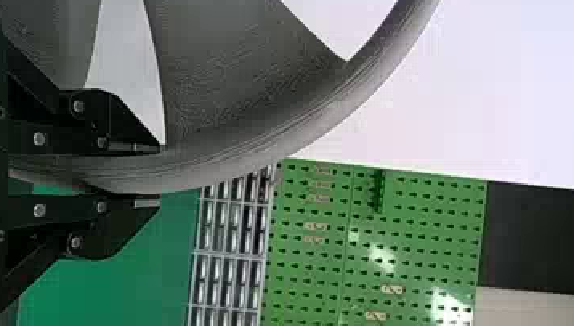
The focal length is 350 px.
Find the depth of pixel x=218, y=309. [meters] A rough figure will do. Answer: 1.05
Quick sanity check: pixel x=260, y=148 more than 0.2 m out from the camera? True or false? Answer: False
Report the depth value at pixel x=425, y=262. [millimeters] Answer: 1215
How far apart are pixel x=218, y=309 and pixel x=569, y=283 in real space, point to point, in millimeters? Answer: 1326
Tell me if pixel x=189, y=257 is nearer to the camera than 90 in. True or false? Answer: True
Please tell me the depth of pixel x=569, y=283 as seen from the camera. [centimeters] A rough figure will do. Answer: 128
